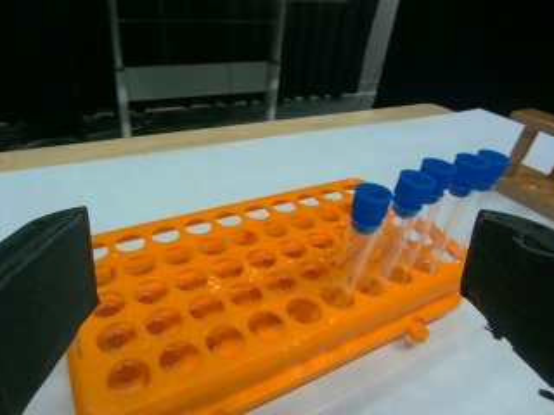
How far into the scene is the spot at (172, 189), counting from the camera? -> 37.1 centimeters or so.
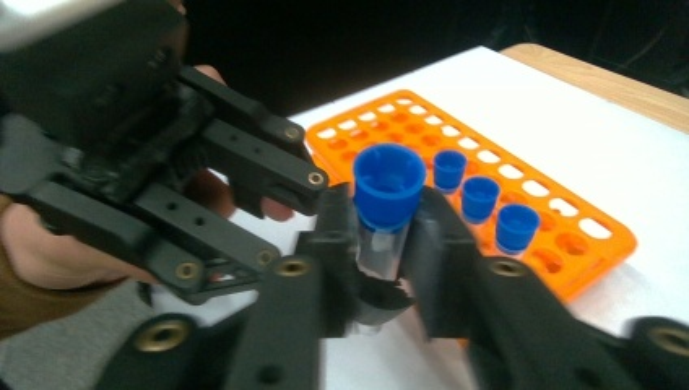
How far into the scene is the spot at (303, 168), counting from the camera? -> 12.9 centimeters or so.
